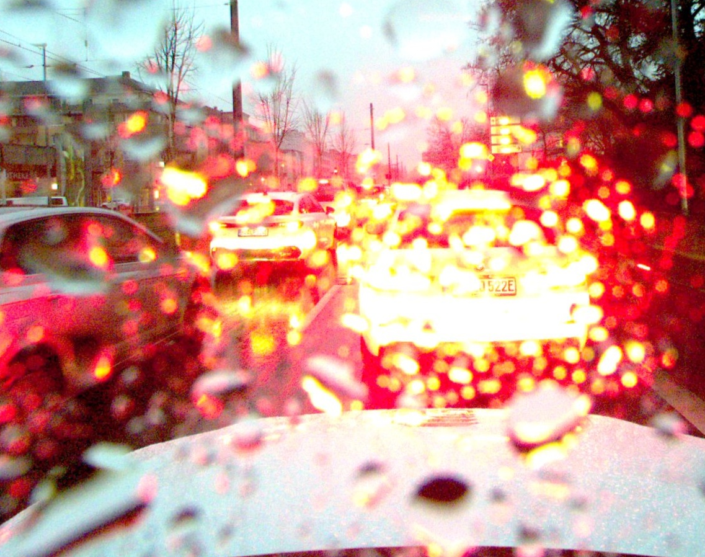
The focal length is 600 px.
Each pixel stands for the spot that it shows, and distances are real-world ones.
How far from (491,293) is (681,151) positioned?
1158 cm

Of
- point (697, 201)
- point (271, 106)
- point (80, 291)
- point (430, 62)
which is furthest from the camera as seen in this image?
point (430, 62)

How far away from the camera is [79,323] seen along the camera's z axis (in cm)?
414

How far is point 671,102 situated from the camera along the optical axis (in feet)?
43.5

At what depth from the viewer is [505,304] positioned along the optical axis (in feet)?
14.0

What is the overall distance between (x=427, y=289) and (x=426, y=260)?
8.6 inches

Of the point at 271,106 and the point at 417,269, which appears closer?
the point at 417,269

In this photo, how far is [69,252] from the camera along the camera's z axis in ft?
13.6

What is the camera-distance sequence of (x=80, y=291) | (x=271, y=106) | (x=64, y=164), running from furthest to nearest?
(x=64, y=164) > (x=271, y=106) > (x=80, y=291)

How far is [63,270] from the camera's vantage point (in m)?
4.16

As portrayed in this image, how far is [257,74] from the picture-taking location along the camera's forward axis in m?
23.7

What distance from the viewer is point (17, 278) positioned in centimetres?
373

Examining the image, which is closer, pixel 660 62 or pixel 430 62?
pixel 660 62

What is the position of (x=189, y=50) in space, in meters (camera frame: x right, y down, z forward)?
(-4.05, -5.65, 14.93)

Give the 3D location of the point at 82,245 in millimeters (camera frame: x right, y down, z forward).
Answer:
(-1836, -245, 4407)

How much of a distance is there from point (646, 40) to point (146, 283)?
538 inches

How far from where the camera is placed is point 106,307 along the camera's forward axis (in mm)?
4431

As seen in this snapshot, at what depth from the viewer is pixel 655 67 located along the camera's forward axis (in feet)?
44.0

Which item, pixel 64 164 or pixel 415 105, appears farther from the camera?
pixel 64 164

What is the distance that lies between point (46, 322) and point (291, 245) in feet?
23.3

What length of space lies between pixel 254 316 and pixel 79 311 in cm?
688

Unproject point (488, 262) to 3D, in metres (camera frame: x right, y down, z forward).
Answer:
(0.99, -0.12, 4.30)

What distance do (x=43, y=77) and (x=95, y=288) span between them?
1142 inches
